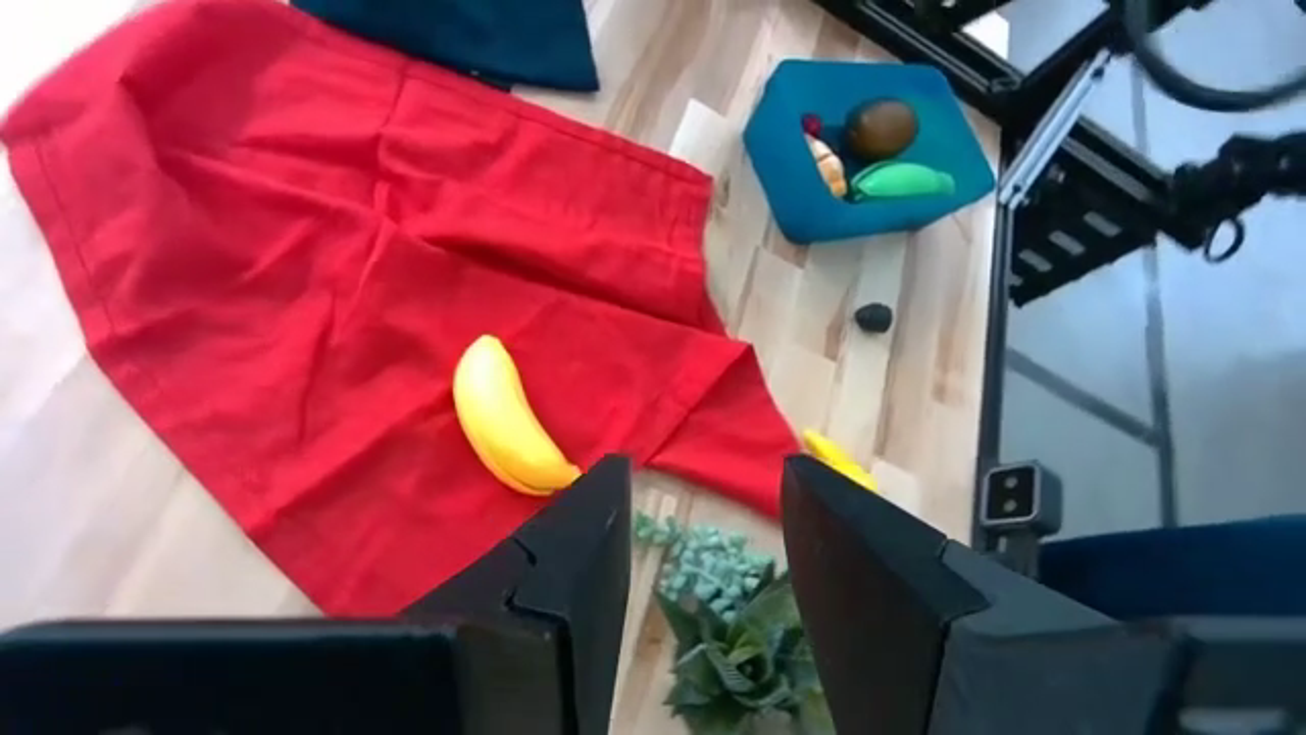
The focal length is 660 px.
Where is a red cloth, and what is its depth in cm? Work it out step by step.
Location: (315, 207)
Edges: (109, 377), (708, 180)
Apparent size = √((708 − 109)² + (377 − 180)²) = 631 px
True size ≈ 38.3 cm
Distance from the camera = focal length × true size / apparent size = 660 × 38.3 / 631 = 40.1 cm
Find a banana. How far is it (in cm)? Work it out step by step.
Location: (515, 448)
Edges: (469, 443), (529, 407)
Apparent size = √((529 − 469)² + (443 − 407)²) = 70 px
True size ≈ 3.7 cm
Distance from the camera = focal length × true size / apparent size = 660 × 3.7 / 70 = 34.9 cm
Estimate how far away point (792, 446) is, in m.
0.448
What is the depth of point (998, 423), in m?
0.541
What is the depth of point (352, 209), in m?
0.369
